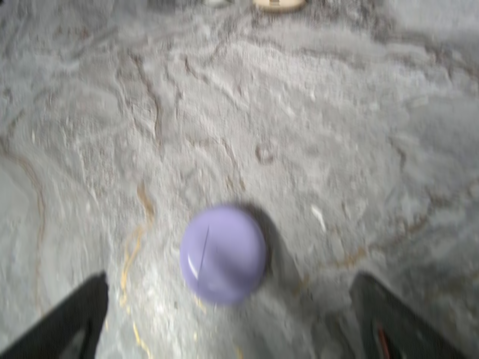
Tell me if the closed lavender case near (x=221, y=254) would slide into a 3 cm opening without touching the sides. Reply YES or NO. NO.
